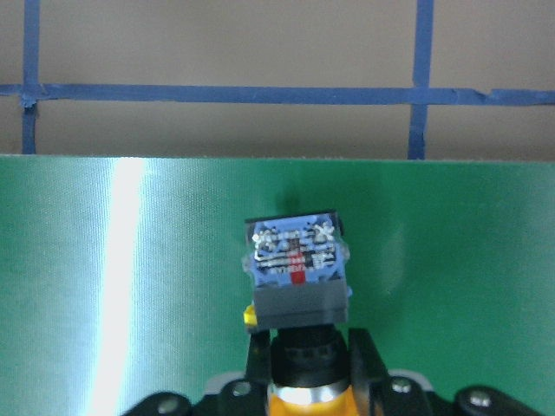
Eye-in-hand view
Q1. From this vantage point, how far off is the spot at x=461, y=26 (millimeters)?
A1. ~237 millimeters

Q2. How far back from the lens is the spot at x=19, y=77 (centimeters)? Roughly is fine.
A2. ~25 centimeters

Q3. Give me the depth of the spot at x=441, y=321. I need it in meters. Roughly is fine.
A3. ~0.18 meters

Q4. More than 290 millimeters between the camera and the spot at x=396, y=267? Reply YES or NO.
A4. NO

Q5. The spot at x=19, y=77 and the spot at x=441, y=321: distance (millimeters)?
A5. ~283 millimeters

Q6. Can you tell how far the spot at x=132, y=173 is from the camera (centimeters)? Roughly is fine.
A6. ~19 centimeters

